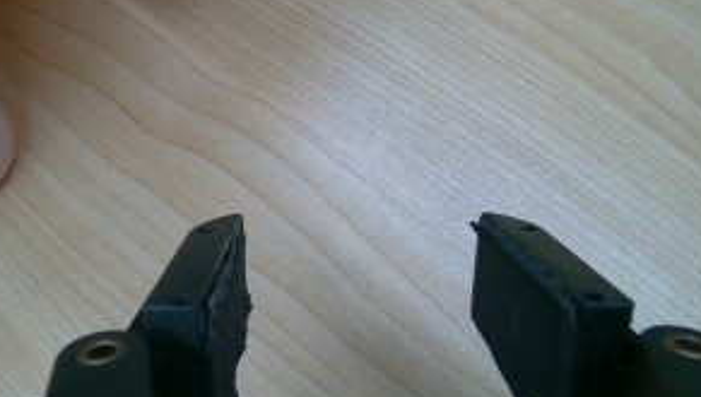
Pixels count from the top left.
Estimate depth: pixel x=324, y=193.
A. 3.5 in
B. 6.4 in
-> B
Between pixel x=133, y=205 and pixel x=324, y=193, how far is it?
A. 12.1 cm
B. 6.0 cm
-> B
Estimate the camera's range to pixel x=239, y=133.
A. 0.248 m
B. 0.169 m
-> B
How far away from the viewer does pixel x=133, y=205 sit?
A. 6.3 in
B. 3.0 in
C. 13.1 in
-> A
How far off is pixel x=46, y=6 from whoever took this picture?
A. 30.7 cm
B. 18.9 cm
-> B
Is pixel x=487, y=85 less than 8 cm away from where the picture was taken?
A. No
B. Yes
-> A
